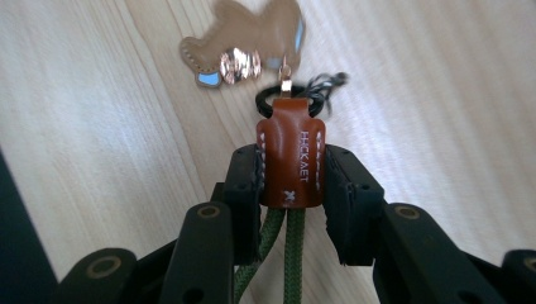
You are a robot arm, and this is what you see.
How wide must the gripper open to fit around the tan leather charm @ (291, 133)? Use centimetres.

2.0 cm

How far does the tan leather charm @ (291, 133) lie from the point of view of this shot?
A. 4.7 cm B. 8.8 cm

B.

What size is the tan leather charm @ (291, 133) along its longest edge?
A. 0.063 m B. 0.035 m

B.

